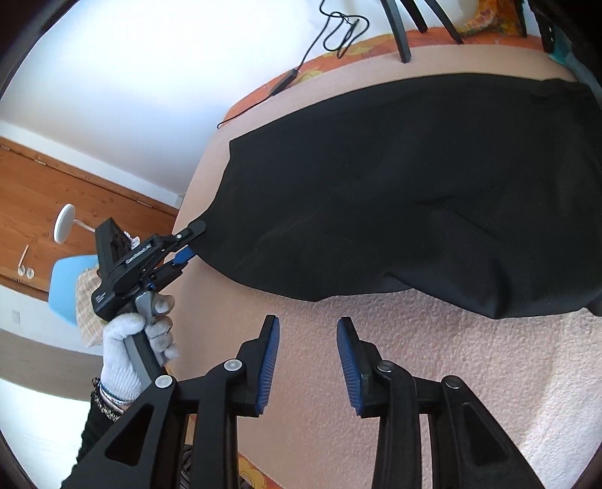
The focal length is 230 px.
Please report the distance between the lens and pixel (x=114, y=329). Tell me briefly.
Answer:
Its depth is about 19.0cm.
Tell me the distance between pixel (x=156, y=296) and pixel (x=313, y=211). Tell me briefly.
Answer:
Somewhere around 21.8cm.
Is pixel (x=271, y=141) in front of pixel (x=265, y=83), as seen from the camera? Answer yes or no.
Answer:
yes
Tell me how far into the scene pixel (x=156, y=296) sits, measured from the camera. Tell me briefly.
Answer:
About 24.4cm.
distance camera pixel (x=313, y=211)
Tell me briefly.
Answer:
Close to 19.2cm.
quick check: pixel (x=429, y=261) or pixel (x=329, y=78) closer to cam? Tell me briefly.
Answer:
Pixel (x=429, y=261) is the nearer one.
